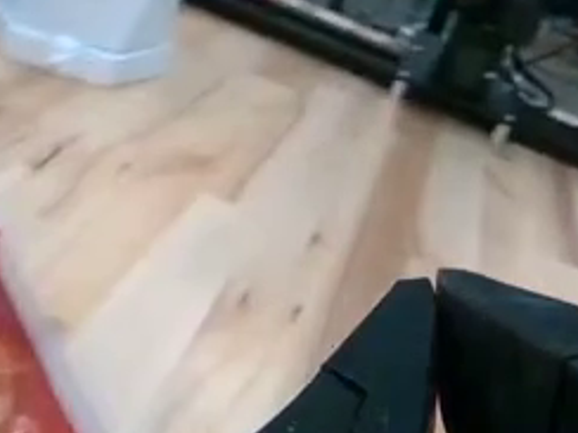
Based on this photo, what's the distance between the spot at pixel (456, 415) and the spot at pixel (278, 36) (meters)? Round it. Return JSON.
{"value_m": 0.76}
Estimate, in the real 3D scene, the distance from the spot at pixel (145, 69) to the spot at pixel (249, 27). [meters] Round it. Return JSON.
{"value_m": 0.22}
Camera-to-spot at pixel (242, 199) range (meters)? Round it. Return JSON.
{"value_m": 0.53}
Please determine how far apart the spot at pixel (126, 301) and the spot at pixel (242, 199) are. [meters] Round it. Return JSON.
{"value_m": 0.14}
